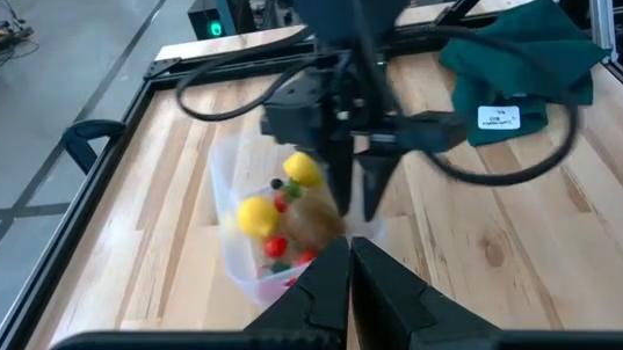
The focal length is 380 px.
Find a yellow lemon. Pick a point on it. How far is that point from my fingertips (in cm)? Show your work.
Where the fingertips would meet: pixel (355, 257), depth ≈ 11.0 cm
Yellow lemon: pixel (256, 210), depth ≈ 38.4 cm
Forward = object depth - fingertip depth = 38.4 - 11.0 = 27.4 cm
Right of the fingertips ≈ -7.5 cm
Down from the fingertips ≈ 0.0 cm
Total distance = √(forward² + right² + down²) = √(27.4² + (-7.5)² + 0.0²) = 28.4 cm
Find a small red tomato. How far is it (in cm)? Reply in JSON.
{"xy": [275, 246], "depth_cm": 37.5}
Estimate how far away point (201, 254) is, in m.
0.41
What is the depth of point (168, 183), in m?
0.50
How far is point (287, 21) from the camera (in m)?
2.50
